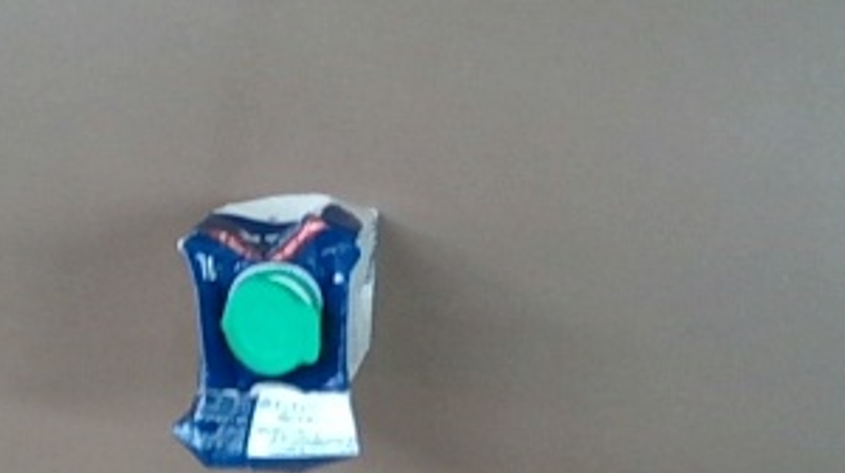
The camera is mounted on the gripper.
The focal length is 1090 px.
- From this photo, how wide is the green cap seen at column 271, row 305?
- 3.1 cm
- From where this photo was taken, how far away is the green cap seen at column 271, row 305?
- 34.1 cm
